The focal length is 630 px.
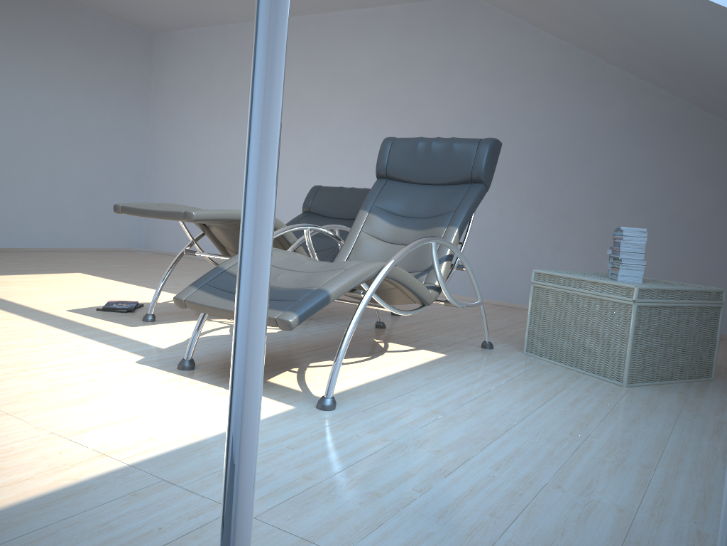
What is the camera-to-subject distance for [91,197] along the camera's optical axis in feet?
26.0

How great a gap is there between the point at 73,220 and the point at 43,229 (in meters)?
0.40

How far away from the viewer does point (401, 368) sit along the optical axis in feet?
10.3

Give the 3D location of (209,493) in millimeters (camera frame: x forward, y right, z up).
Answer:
(1615, -394, -564)

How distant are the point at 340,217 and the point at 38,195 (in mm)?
4490

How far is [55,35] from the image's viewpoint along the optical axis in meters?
7.28

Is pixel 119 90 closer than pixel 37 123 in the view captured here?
No

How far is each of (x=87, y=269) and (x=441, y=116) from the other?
378cm

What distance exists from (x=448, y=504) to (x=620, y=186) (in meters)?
4.47

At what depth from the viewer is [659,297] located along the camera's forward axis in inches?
126

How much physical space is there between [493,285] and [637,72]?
222 cm

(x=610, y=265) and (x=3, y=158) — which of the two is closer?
(x=610, y=265)

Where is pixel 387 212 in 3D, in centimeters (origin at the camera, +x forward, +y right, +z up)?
(371, 14, 36)

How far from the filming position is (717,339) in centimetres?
347

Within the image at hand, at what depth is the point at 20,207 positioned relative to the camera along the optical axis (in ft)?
23.6

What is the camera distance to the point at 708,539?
62.7 inches

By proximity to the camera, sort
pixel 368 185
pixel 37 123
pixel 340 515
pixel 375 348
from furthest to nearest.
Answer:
pixel 37 123 > pixel 368 185 > pixel 375 348 > pixel 340 515

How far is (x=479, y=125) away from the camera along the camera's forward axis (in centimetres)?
609

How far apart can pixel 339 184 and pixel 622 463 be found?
5263 mm

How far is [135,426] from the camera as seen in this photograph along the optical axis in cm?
204

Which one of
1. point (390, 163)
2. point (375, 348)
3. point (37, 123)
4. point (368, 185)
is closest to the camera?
point (375, 348)

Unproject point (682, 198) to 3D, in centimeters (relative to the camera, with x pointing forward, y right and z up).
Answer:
(519, 263, 61)

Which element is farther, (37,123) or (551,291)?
(37,123)
